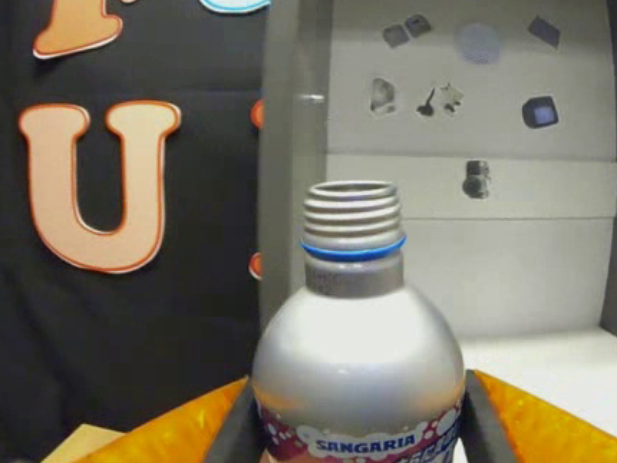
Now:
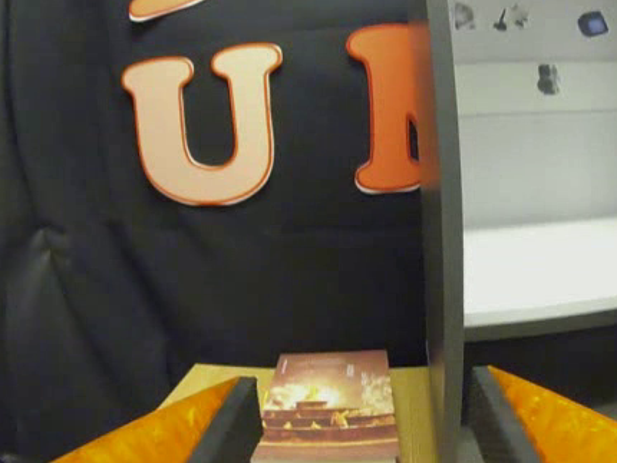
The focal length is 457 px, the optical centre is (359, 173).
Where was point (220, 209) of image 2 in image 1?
[107, 277]
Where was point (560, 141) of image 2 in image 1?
[482, 252]
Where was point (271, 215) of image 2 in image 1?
[161, 290]
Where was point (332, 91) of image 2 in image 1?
[230, 164]
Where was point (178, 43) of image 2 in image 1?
[77, 89]
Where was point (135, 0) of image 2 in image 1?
[42, 34]
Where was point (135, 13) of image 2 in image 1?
[40, 49]
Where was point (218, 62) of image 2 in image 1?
[113, 117]
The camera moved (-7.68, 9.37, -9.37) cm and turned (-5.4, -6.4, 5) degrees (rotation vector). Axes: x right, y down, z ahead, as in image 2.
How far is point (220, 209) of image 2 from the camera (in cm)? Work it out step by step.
Match in image 1: (107, 277)
Lens distortion: too large to triangulate
Estimated depth ~ 84.0 cm
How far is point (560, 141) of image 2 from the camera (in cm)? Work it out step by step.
Match in image 1: (482, 252)
Lens distortion: too large to triangulate
Estimated depth ~ 60.3 cm
